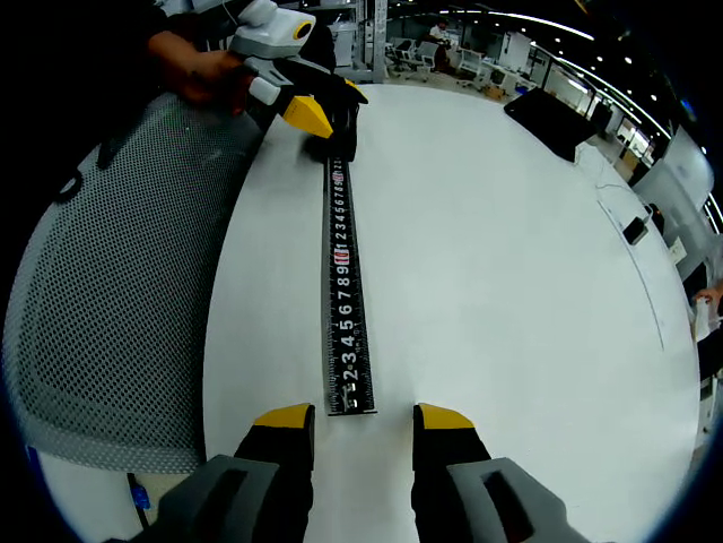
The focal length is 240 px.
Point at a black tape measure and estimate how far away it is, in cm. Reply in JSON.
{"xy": [350, 390], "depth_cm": 12.0}
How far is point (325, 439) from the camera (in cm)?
11.6
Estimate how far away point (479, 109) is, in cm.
39.6
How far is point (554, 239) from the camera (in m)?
0.200
